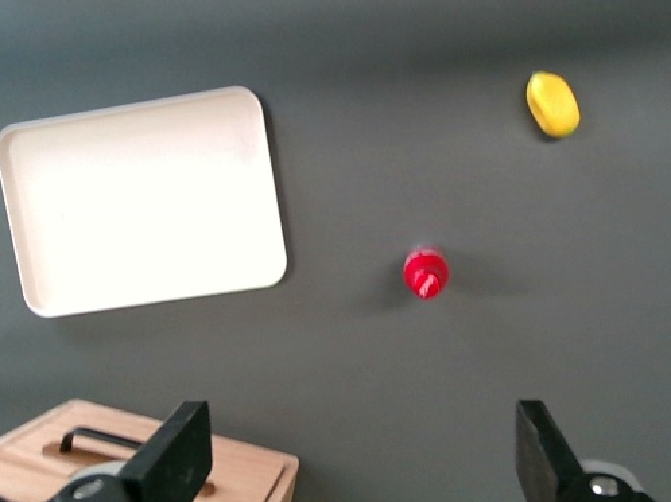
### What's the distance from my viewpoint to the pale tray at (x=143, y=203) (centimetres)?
69.8 centimetres.

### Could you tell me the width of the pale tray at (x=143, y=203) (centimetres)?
36.8 centimetres.

